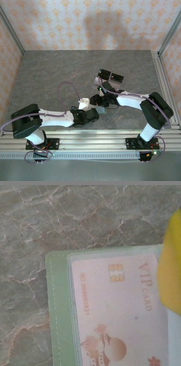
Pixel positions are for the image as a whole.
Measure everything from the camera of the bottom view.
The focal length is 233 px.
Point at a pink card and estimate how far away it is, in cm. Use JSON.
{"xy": [116, 339], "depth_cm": 13.1}
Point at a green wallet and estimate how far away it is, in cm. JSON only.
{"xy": [57, 344], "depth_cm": 13.6}
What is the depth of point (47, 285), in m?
0.149
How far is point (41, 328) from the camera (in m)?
0.145
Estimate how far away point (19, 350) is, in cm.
14.0
